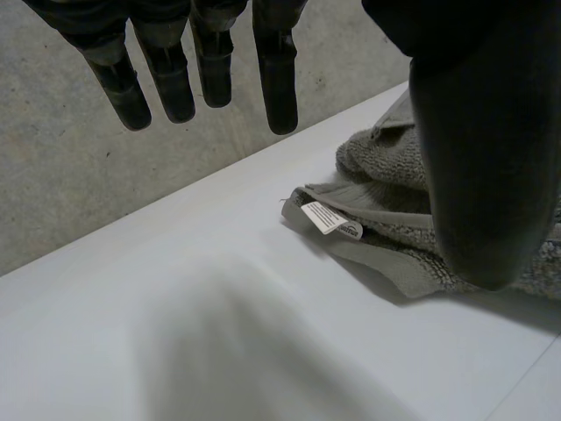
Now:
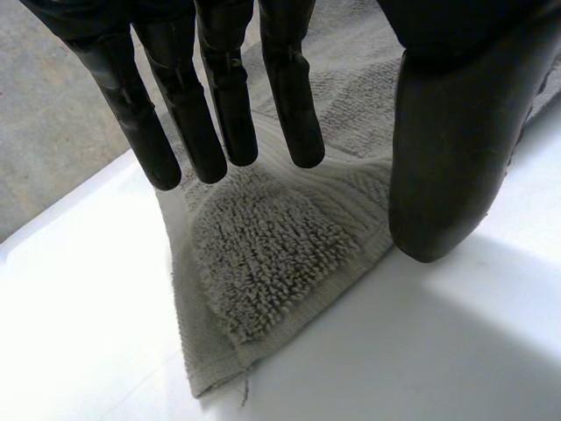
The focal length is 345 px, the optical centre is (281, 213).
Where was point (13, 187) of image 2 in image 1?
out of view
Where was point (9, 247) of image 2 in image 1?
out of view
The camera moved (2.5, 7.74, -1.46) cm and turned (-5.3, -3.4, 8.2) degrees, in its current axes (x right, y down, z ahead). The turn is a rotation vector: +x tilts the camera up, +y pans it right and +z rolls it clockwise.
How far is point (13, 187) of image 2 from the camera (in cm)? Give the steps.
In image 1: out of view, so can't triangulate
Estimated depth ≈ 51.3 cm
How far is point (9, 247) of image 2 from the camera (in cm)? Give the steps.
In image 1: out of view, so can't triangulate
Estimated depth ≈ 46.3 cm
